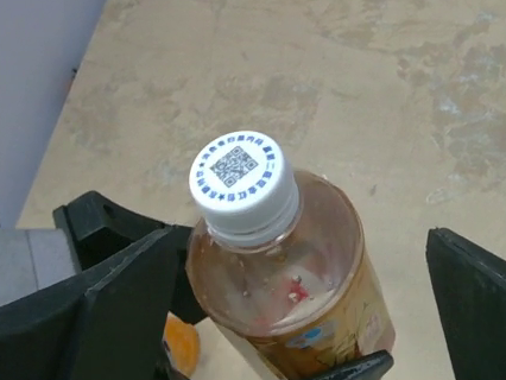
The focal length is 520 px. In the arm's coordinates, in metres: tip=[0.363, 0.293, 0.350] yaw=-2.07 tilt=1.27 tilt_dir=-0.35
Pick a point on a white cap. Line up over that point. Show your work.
White cap: at (242, 184)
Spot straight below the gripper: (343, 269)
Error right in the picture ≈ -0.012 m
Error up in the picture ≈ 0.015 m
Picture right, in the arm's axes = (cos(yaw), sin(yaw)) = (cos(-2.07), sin(-2.07)) = (-0.479, -0.878)
Picture up, in the arm's axes = (-sin(yaw), cos(yaw)) = (0.878, -0.479)
Move = error right × picture right + error up × picture up = -0.012 × (-0.479, -0.878) + 0.015 × (0.878, -0.479) = (0.019, 0.003) m
New position = tip + move = (0.363, 0.293) + (0.019, 0.003) = (0.382, 0.296) m
Length of the move = √(0.019² + 0.003²) = 0.019 m
Lined up before the move (within 0.02 m)? 0.019 < 0.02, so yes
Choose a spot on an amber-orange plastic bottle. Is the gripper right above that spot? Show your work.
Amber-orange plastic bottle: at (280, 272)
Spot straight below the gripper: (343, 269)
Error right in the picture ≈ -0.019 m
Error up in the picture ≈ -0.001 m
Picture right, in the arm's axes = (cos(yaw), sin(yaw)) = (cos(-2.07), sin(-2.07)) = (-0.479, -0.878)
Picture up, in the arm's axes = (-sin(yaw), cos(yaw)) = (0.878, -0.479)
Move = error right × picture right + error up × picture up = -0.019 × (-0.479, -0.878) + (-0.001) × (0.878, -0.479) = (0.008, 0.017) m
New position = tip + move = (0.363, 0.293) + (0.008, 0.017) = (0.371, 0.310) m
Length of the move = √(0.008² + 0.017²) = 0.019 m
Lined up (within 0.02 m)? 0.019 < 0.02, so yes
